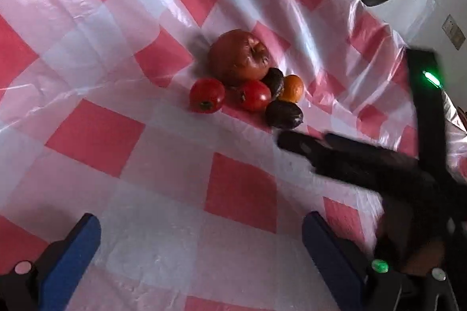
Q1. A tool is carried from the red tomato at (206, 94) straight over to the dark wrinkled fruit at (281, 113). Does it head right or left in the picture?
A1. right

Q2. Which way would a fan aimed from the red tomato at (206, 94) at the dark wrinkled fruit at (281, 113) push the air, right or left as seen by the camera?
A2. right

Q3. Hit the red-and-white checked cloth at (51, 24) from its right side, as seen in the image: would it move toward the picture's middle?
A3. no

